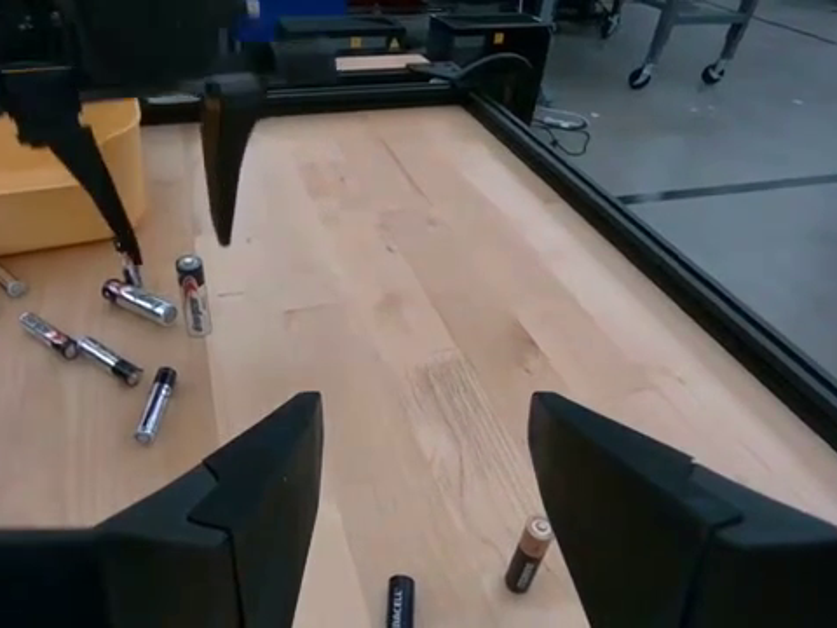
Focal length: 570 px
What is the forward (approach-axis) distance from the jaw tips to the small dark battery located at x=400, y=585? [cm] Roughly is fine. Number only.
8
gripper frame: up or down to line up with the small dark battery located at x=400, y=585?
down
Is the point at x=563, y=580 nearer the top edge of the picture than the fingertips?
no
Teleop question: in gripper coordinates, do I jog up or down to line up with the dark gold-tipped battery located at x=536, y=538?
down
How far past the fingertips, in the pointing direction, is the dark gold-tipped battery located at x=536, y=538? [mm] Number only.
71
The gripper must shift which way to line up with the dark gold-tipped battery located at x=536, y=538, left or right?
right
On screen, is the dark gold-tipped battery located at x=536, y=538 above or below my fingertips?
below
